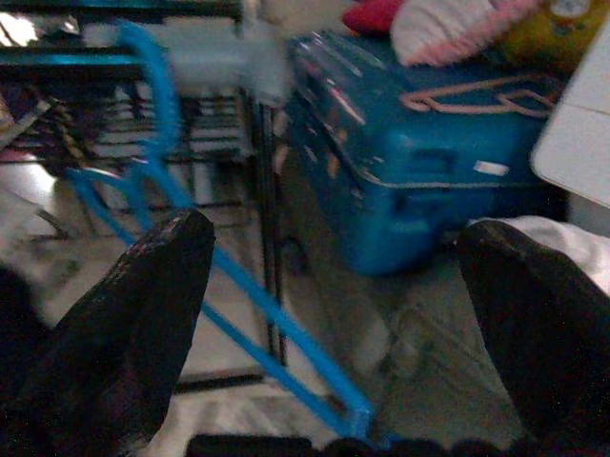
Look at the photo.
1. depth from camera for the spot at pixel (137, 294)
Give it in centimetres. A rough figure will do.
7cm
2. depth from camera for the spot at pixel (435, 306)
Give it in centimetres. A rough figure will do.
48cm
3. depth from camera for the spot at pixel (127, 27)
Give it in centimetres. A rough figure will do.
19cm
